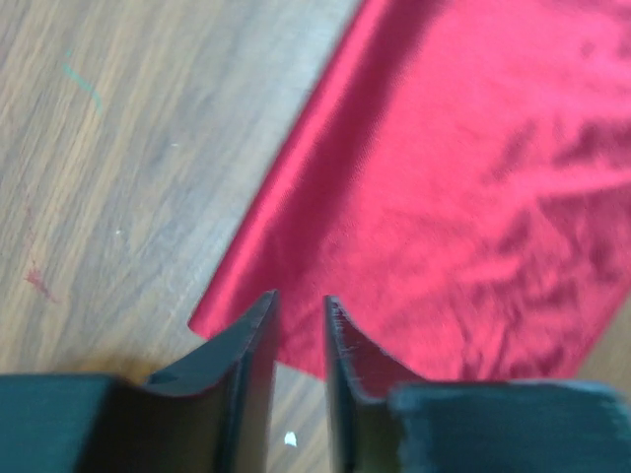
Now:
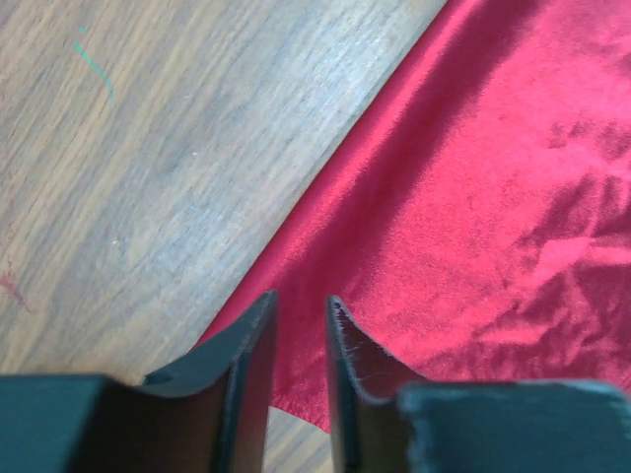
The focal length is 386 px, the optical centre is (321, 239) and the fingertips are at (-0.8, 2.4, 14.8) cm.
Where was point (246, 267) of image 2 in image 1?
[232, 238]
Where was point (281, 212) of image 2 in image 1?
[255, 184]
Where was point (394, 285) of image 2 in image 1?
[366, 236]
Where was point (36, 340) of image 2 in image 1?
[64, 327]
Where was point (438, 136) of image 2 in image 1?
[386, 96]
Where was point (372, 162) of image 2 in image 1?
[328, 128]
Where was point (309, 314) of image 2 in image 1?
[292, 273]
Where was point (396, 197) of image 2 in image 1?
[356, 157]
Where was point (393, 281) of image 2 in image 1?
[365, 233]
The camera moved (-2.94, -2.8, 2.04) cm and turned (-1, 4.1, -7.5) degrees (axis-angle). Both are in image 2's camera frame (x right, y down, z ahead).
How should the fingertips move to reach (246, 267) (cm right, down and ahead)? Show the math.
In image 1: (232, 238)
Lens distortion: small
With the camera's turn undone = (232, 238) rotated by (1, -4.1, 7.5) degrees = (204, 218)
Disparity in y = 218 - 267 = -49 px
Pixels from centre = 218 - 239 = -21 px
Depth = (focal length * move down - pixels from centre * move ahead) / disparity = (386 * (-2.8) - (-21) * 2.04) / (-49) = (-1080.8 - (-42.84)) / (-49) = -1037.96 / (-49) = 21.2 cm
Right of the camera = (x - centre x) * depth / focal length = (246 - 321) * 21.2 / 386 = -4.1 cm
Down from the camera = (y - centre y) * depth / focal length = (267 - 239) * 21.2 / 386 = 1.5 cm
Offset = (right, down, depth) - fingertips = (-4.1, 1.5, 21.2) - (-0.8, 2.4, 14.8) = (-3.3, -0.9, 6.4) cm
Between the fingers? no
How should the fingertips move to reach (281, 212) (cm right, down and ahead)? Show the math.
In image 1: (255, 184)
Lens distortion: small
With the camera's turn undone = (255, 184) rotated by (1, -4.1, 7.5) degrees = (234, 166)
Disparity in x = 234 - 281 = -47 px
Pixels from centre = 234 - 321 = -87 px
Depth = (focal length * move right - pixels from centre * move ahead) / disparity = (386 * (-2.94) - (-87) * 2.04) / (-47) = (-1134.84 - (-177.48)) / (-47) = -957.36 / (-47) = 20.4 cm
Right of the camera = (x - centre x) * depth / focal length = (281 - 321) * 20.4 / 386 = -2.1 cm
Down from the camera = (y - centre y) * depth / focal length = (212 - 239) * 20.4 / 386 = -1.4 cm
Offset = (right, down, depth) - fingertips = (-2.1, -1.4, 20.4) - (-0.8, 2.4, 14.8) = (-1.3, -3.8, 5.6) cm
Between the fingers? no
